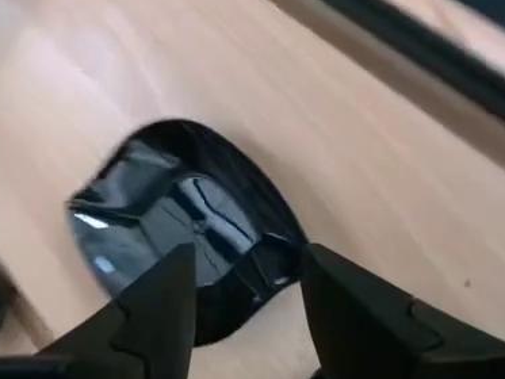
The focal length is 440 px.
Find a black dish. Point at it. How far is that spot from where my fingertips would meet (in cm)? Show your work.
Where the fingertips would meet: pixel (255, 259), depth: about 10.9 cm
Black dish: pixel (179, 191), depth: about 17.0 cm
Ahead = object depth - fingertip depth = 17.0 - 10.9 = 6.1 cm
Right of the fingertips: about -2.3 cm
Down from the fingertips: about -1.6 cm
Straight-line distance = sqrt(ahead^2 + right^2 + down^2) = sqrt(6.1^2 + (-2.3)^2 + (-1.6)^2) = 6.7 cm
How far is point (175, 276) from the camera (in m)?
0.08
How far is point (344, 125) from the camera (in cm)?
16.9
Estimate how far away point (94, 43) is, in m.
0.22
